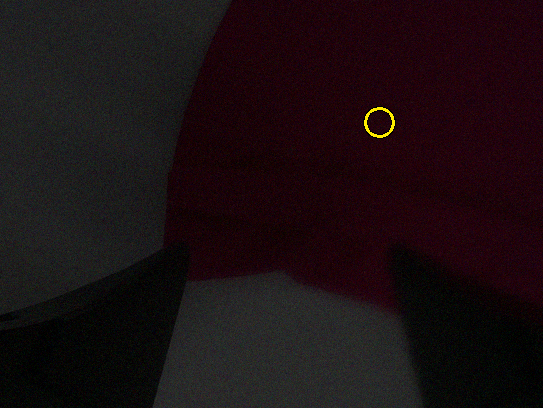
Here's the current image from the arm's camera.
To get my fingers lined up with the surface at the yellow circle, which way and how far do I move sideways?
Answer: Right by 5.3 centimeters
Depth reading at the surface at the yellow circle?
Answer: Approximately 20.9 centimeters
